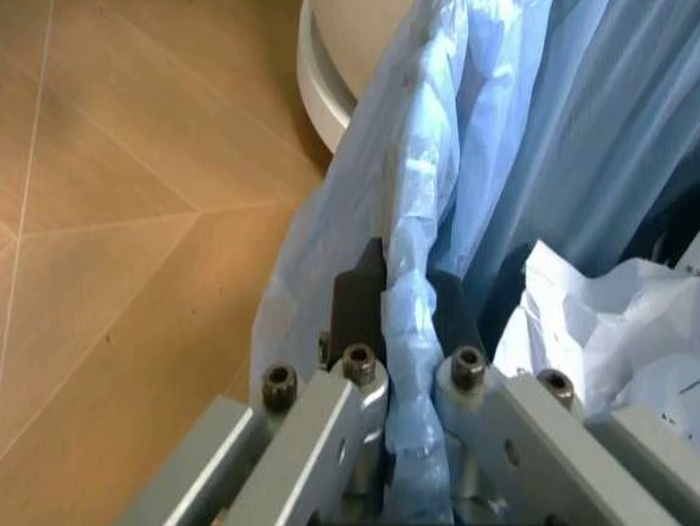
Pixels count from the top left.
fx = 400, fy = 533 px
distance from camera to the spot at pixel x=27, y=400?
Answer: about 38.5 cm
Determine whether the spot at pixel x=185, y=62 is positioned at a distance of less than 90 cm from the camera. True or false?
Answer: true
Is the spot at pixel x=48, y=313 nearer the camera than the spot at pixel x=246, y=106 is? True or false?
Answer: true
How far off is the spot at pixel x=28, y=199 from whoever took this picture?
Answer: about 46.7 cm
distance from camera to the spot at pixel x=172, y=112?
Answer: about 55.7 cm
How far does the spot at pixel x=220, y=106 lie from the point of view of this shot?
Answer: about 57.6 cm
